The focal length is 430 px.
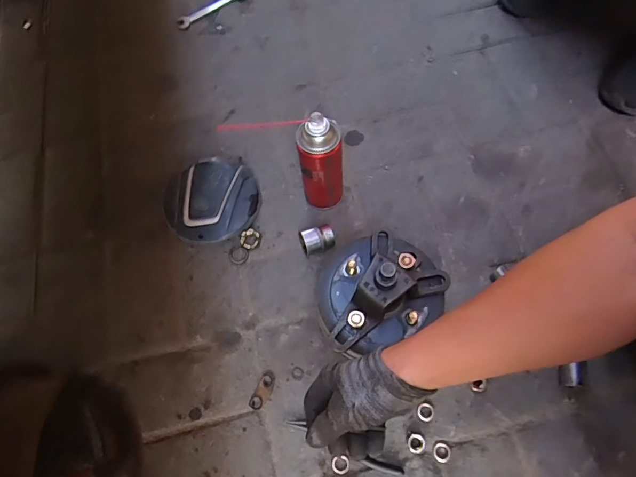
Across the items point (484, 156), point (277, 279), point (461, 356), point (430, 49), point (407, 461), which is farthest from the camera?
point (430, 49)

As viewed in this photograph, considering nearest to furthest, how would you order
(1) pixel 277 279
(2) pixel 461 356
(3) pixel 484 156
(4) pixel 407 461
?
(2) pixel 461 356, (4) pixel 407 461, (1) pixel 277 279, (3) pixel 484 156

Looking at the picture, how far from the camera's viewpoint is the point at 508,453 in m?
0.525

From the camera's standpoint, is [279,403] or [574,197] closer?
[279,403]

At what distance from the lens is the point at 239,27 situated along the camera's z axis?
2.670 ft

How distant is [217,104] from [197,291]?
34.2 centimetres

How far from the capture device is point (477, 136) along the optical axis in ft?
2.329

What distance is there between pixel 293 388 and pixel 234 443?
9.8 centimetres

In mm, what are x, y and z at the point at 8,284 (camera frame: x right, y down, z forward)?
(-453, 68, 628)

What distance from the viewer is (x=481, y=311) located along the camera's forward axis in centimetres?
35.3

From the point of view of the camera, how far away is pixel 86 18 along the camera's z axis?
2.800 feet

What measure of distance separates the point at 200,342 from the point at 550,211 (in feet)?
1.791

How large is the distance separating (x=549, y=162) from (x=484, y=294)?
41.7 centimetres

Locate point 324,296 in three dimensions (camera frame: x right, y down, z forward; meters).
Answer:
(0.008, 0.076, 0.557)

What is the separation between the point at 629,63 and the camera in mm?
687

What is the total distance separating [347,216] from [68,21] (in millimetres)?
698

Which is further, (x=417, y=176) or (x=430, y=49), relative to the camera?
(x=430, y=49)

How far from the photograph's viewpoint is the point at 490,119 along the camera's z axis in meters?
0.720

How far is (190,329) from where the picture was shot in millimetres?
599

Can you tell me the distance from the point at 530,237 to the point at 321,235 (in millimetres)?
305

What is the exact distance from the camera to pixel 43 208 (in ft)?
2.192

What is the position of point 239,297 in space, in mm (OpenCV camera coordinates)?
(-113, 85, 615)
